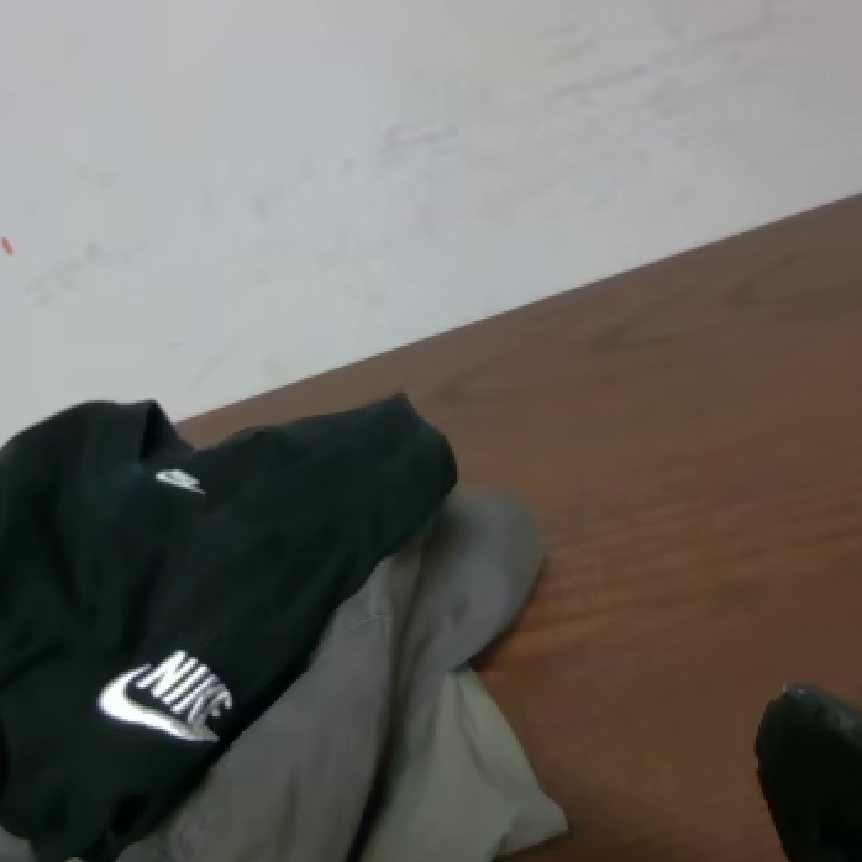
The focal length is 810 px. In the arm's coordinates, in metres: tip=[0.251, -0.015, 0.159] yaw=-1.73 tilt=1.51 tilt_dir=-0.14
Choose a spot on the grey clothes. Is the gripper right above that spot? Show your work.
Grey clothes: at (406, 717)
Where the gripper would land: below the picture
Offset right in the picture ≈ -0.031 m
Offset up in the picture ≈ 0.127 m
Picture right, in the arm's axes = (cos(yaw), sin(yaw)) = (cos(-1.73), sin(-1.73)) = (-0.159, -0.987)
Picture up, in the arm's axes = (-sin(yaw), cos(yaw)) = (0.987, -0.159)
Move = offset right × picture right + offset up × picture up = -0.031 × (-0.159, -0.987) + 0.127 × (0.987, -0.159) = (0.130, 0.010) m
Goal = tip + move = (0.251, -0.015) + (0.130, 0.010) = (0.381, -0.005) m
Length of the move = √(0.130² + 0.010²) = 0.130 m
Lined up (within 0.02 m)? 0.130 ≥ 0.02, so no
